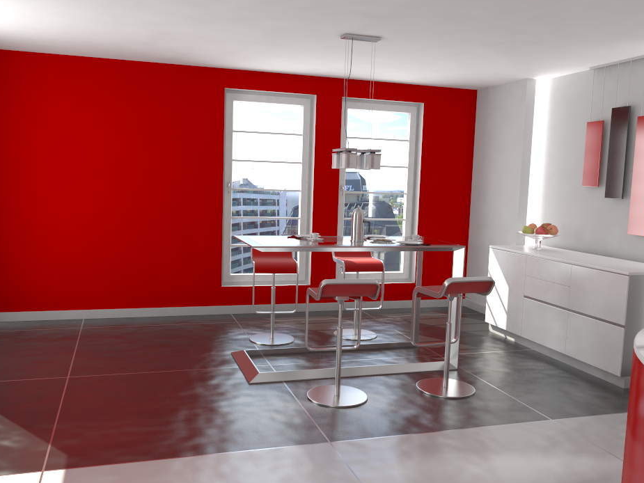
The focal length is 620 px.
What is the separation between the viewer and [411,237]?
545 cm

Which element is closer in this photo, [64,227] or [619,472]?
[619,472]

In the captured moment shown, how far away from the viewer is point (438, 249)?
484 cm

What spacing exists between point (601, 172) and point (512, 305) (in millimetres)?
1475

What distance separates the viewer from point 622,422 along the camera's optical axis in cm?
396

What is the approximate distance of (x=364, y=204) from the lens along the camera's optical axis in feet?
23.6

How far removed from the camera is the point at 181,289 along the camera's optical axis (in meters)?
6.52

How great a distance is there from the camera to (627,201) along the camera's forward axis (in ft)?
17.8

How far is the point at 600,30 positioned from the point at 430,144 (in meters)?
2.91

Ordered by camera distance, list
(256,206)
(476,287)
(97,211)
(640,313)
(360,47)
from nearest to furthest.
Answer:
1. (476,287)
2. (640,313)
3. (360,47)
4. (97,211)
5. (256,206)

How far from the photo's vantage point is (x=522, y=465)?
10.8ft

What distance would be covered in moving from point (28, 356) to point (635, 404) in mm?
4386

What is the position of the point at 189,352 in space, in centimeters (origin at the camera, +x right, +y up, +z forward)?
(-111, -93, 518)

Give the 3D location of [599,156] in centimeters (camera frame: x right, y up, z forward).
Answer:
(253, 77, 567)

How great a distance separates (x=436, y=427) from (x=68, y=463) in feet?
6.85

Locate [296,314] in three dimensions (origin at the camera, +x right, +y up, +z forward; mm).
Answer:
(-277, -802, 6799)

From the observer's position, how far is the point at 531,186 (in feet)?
22.0

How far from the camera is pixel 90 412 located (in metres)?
3.81

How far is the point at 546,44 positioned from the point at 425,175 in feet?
8.35

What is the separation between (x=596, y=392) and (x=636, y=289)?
0.82 m

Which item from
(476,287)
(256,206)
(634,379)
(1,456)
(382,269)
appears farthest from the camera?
(256,206)

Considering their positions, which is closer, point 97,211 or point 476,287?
point 476,287

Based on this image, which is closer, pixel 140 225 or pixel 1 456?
pixel 1 456
